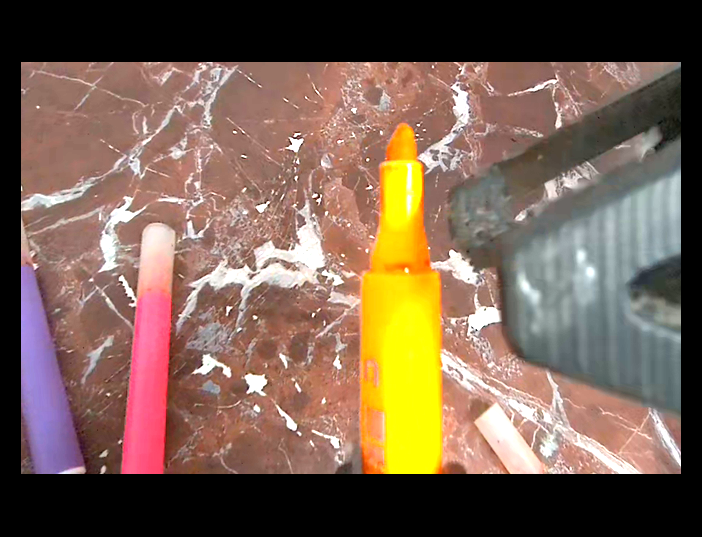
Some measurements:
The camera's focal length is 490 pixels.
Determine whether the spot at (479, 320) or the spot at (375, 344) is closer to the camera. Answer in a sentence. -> Between the spot at (479, 320) and the spot at (375, 344), the one more in the foreground is the spot at (375, 344).
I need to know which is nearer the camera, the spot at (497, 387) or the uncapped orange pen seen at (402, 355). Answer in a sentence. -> Looking at the spot at (497, 387) and the uncapped orange pen seen at (402, 355), the camera sits closer to the uncapped orange pen seen at (402, 355).
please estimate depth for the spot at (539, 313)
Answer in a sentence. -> Relative to the camera, the spot at (539, 313) sits at a depth of 2.3 in.
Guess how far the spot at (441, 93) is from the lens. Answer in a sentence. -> Seen from the camera, the spot at (441, 93) lies at a depth of 14.2 in.
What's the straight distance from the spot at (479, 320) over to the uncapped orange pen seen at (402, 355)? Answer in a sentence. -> The Euclidean distance from the spot at (479, 320) to the uncapped orange pen seen at (402, 355) measures 8.2 in.
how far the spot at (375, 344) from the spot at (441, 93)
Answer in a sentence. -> Taking depth into account, the spot at (375, 344) and the spot at (441, 93) are 12.2 in apart.
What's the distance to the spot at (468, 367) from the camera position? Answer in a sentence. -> The distance from the camera to the spot at (468, 367) is 10.7 in.
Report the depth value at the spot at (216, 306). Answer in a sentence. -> Measured from the camera, the spot at (216, 306) is 10.5 in away.
